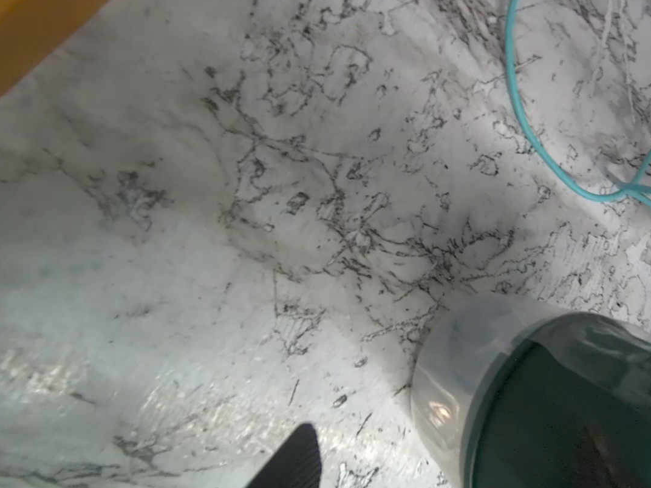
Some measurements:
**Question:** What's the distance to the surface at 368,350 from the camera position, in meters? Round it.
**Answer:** about 0.18 meters

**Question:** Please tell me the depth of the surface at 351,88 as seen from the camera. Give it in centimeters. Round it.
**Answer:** about 16 centimeters

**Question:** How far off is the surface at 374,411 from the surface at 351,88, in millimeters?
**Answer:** about 128 millimeters

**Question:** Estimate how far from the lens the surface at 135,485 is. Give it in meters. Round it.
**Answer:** about 0.17 meters

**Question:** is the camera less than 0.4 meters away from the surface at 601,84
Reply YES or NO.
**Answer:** YES

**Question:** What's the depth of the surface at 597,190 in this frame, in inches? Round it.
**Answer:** about 8 inches

